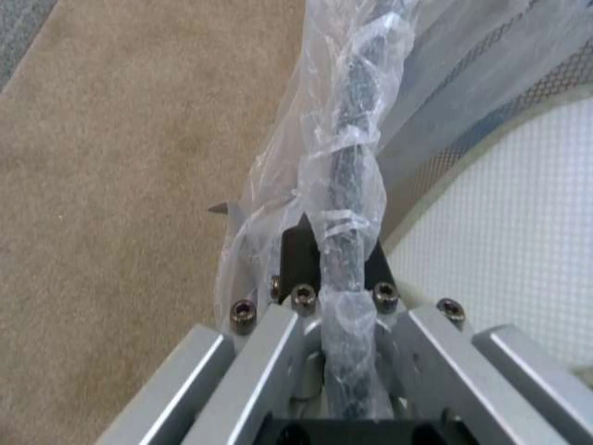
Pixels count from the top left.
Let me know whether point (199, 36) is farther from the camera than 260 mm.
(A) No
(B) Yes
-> (B)
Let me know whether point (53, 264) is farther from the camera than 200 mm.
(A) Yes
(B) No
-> (A)
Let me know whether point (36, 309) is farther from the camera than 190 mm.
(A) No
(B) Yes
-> (B)
